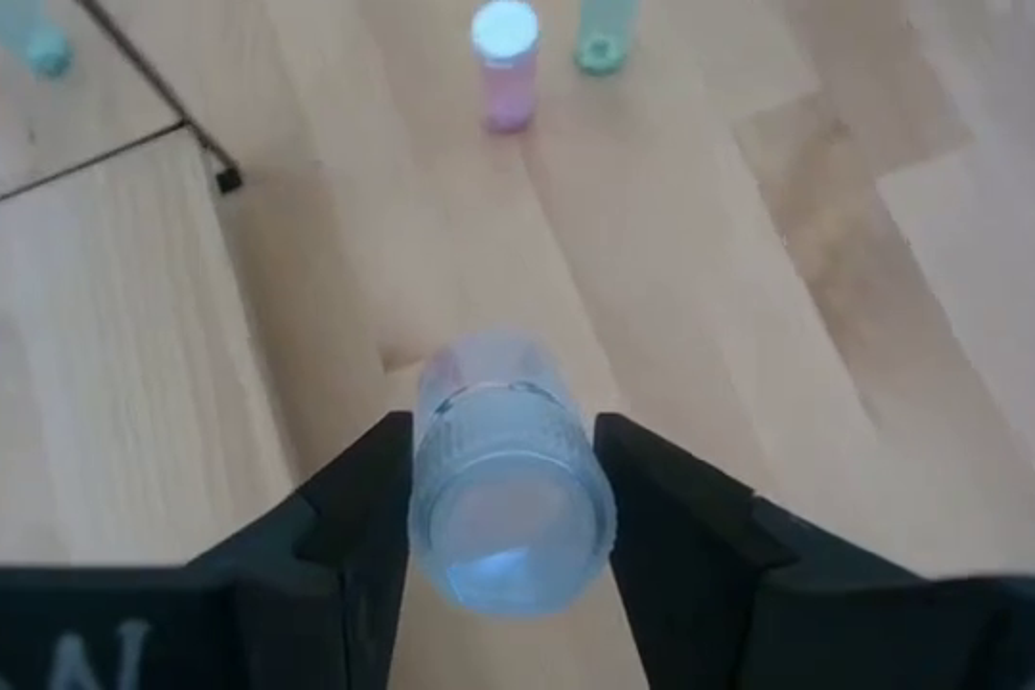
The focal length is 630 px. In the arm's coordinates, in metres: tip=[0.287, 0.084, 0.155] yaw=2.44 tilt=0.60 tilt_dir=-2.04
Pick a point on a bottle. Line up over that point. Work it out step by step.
Bottle: pixel (512, 508)
Where the gripper would land: (506, 452)
Offset right in the image: about 0.002 m
Offset up in the image: about -0.009 m
Image right, in the arm's axes = (cos(yaw), sin(yaw)) = (cos(2.44), sin(2.44)) = (-0.764, 0.645)
Image up, in the arm's axes = (-sin(yaw), cos(yaw)) = (-0.645, -0.764)
Move = offset right * image right + offset up * image up = 0.002 * (-0.764, 0.645) + (-0.009) * (-0.645, -0.764) = (0.004, 0.008) m
Target = tip + move = (0.287, 0.084) + (0.004, 0.008) = (0.291, 0.092) m
Distance to move = sqrt(0.004^2 + 0.008^2) = 0.009 m
Lined up before the move (within 0.02 m)? 0.009 < 0.02, so yes
